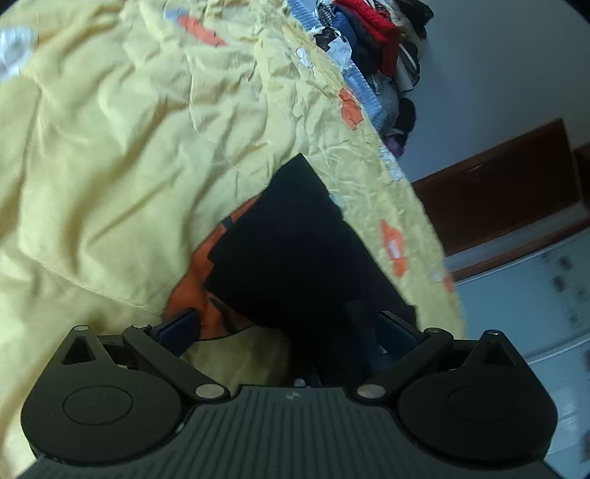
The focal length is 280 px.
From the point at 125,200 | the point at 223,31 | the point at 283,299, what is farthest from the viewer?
the point at 223,31

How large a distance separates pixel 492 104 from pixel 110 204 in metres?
2.696

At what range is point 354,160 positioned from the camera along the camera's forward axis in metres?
0.430

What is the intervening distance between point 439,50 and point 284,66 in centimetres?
225.9

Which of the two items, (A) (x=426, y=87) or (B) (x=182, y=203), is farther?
(A) (x=426, y=87)

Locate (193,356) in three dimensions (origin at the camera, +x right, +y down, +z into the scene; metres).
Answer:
(-0.055, 0.059, 0.135)

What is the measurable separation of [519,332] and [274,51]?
1437 mm

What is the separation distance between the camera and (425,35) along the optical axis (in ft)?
4.939

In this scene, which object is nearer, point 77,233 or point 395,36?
point 77,233

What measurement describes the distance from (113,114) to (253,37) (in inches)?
11.88

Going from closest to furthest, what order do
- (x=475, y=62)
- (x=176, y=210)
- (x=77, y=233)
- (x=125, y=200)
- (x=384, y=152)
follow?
(x=77, y=233), (x=125, y=200), (x=176, y=210), (x=384, y=152), (x=475, y=62)

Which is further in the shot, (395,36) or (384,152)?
(395,36)

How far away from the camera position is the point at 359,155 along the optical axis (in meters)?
0.457

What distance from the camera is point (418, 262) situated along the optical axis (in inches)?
21.33

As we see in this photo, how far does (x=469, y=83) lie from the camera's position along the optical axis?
1668 mm

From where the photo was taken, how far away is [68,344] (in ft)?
0.223

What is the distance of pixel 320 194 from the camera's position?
0.831 ft

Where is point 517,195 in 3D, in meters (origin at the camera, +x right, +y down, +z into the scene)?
(2.078, -0.492, 1.894)

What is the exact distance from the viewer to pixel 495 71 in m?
1.495

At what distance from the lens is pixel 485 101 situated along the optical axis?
169.5 centimetres

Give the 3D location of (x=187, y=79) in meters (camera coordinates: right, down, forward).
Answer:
(-0.090, -0.143, 0.189)

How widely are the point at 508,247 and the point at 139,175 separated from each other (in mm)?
2808

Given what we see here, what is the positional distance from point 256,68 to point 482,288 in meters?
1.652
